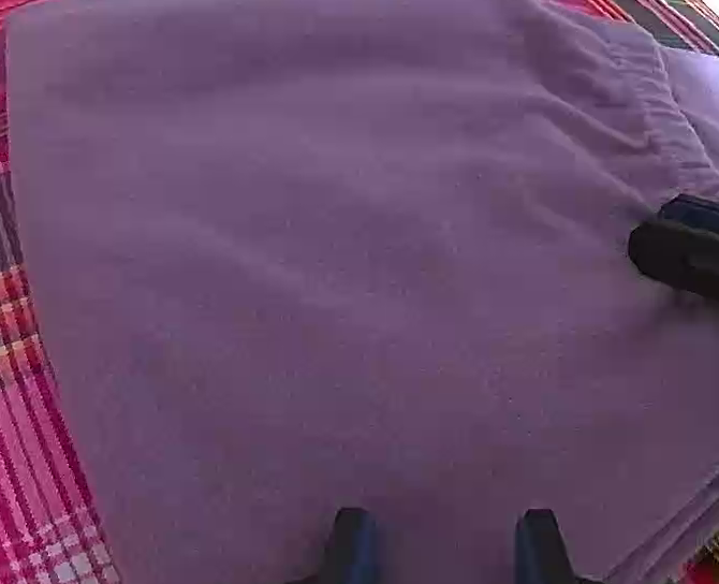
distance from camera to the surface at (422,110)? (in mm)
188 millimeters
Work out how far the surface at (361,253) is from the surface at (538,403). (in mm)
54 millimeters
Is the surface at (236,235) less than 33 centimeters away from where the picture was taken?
Yes
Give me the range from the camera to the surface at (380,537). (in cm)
12 centimeters
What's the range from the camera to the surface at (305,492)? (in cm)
12 centimeters
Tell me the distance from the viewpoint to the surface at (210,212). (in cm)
15 centimeters
